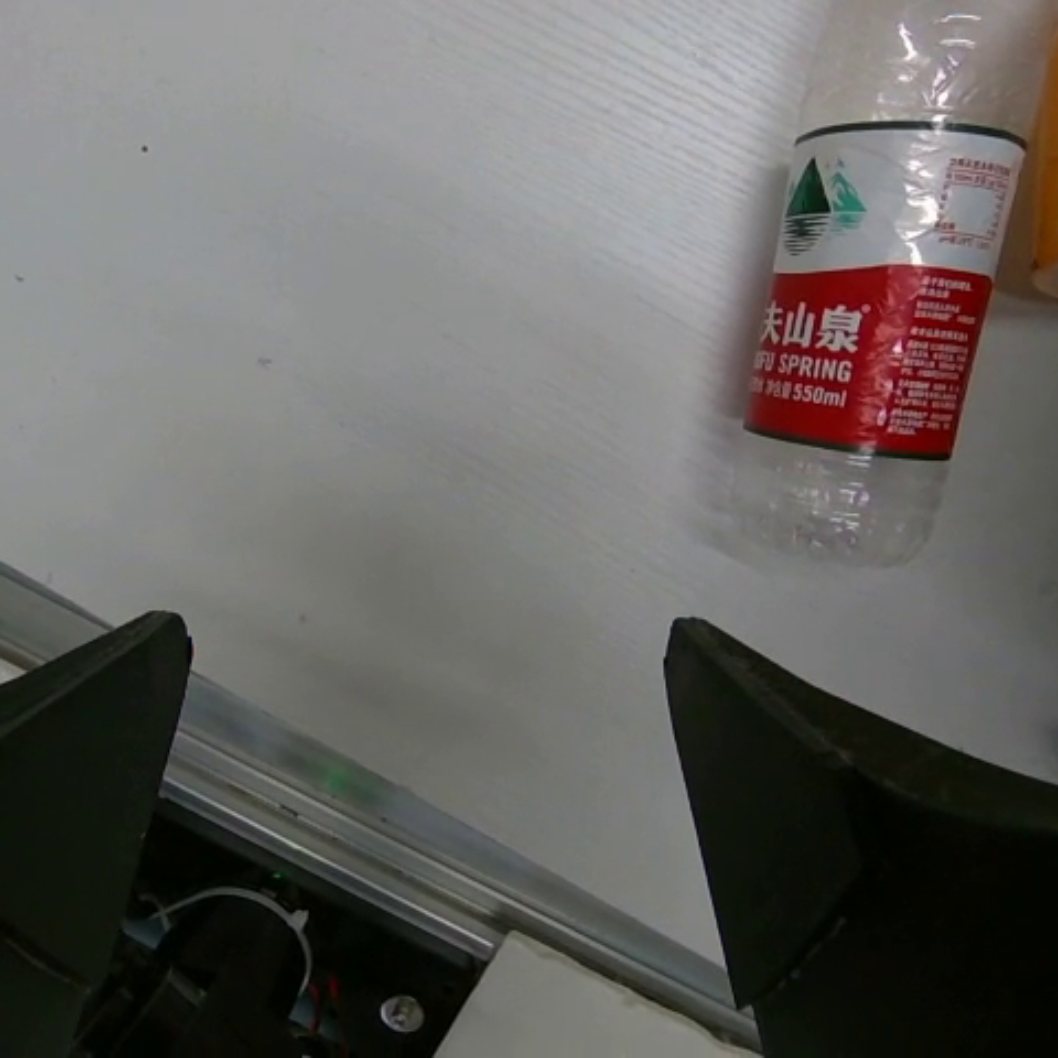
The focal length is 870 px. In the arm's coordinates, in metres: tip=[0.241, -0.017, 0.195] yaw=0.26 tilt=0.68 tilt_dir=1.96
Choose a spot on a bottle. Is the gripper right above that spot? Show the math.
Bottle: pixel (922, 89)
Spot straight below the gripper: (494, 480)
Error right in the image ≈ 0.119 m
Error up in the image ≈ 0.117 m
Image right, in the arm's axes = (cos(yaw), sin(yaw)) = (cos(0.26), sin(0.26)) = (0.966, 0.257)
Image up, in the arm's axes = (-sin(yaw), cos(yaw)) = (-0.257, 0.966)
Move = error right · image right + error up · image up = 0.119 · (0.966, 0.257) + 0.117 · (-0.257, 0.966) = (0.085, 0.144) m
Goal = tip + move = (0.241, -0.017) + (0.085, 0.144) = (0.326, 0.127) m
Length of the move = √(0.085² + 0.144²) = 0.167 m
Lined up (within 0.02 m)? 0.167 ≥ 0.02, so no
